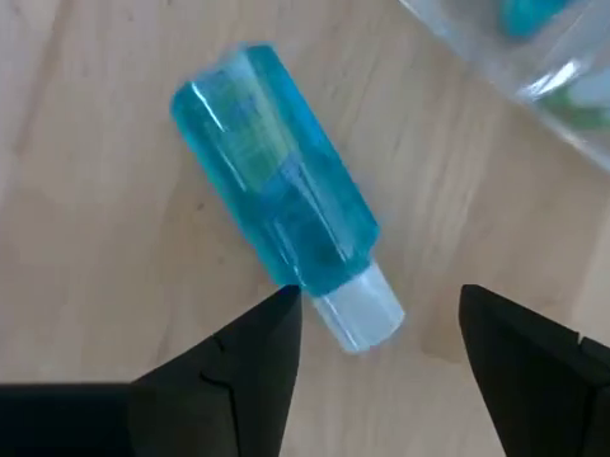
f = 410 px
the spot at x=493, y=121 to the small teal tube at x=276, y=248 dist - 0.084 meters
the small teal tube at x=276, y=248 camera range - 0.121 meters
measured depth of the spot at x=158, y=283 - 0.134 meters
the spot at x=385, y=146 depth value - 0.133 meters
